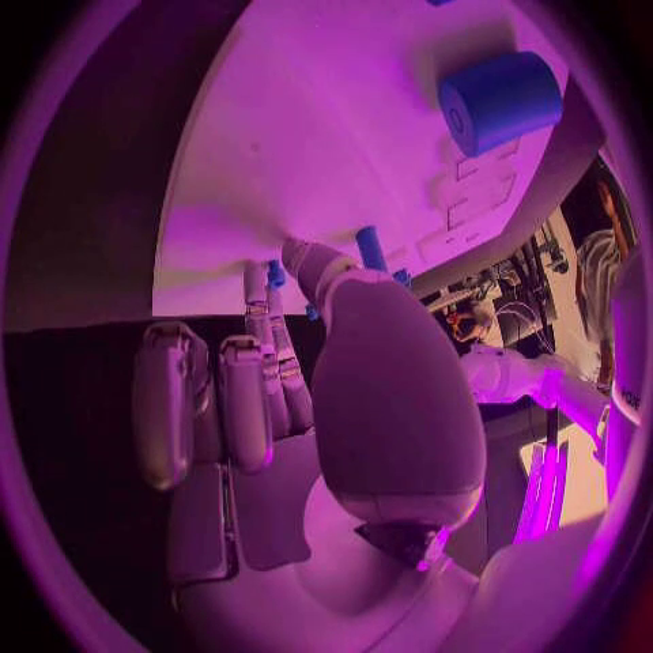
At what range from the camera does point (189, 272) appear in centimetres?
11.5

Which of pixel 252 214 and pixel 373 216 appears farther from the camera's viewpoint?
pixel 373 216

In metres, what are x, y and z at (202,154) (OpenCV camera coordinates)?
(-0.045, -0.052, 0.049)

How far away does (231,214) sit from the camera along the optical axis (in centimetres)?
8.3

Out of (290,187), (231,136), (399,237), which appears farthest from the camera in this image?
(399,237)

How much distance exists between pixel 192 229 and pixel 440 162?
0.154 m

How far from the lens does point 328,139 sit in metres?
0.065

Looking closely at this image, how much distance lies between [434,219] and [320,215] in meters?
0.124

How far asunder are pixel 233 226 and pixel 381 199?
3.83 inches

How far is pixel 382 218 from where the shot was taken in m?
0.134

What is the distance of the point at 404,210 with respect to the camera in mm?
129

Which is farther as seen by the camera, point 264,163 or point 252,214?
point 252,214

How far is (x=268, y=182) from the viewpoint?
0.075 meters

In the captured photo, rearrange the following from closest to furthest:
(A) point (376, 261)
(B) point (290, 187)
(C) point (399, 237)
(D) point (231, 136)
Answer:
1. (D) point (231, 136)
2. (B) point (290, 187)
3. (A) point (376, 261)
4. (C) point (399, 237)

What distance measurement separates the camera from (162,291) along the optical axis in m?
0.120

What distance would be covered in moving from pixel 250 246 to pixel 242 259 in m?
0.015

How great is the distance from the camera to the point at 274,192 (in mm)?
81

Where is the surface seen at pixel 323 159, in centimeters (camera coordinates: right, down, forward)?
(0.1, -6.3, 7.4)

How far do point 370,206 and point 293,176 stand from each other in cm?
6.2

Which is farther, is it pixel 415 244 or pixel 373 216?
pixel 415 244

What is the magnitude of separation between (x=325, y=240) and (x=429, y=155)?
0.089 meters

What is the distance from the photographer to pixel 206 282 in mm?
137

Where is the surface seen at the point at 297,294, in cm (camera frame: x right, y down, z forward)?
(-3.2, -3.3, 23.9)
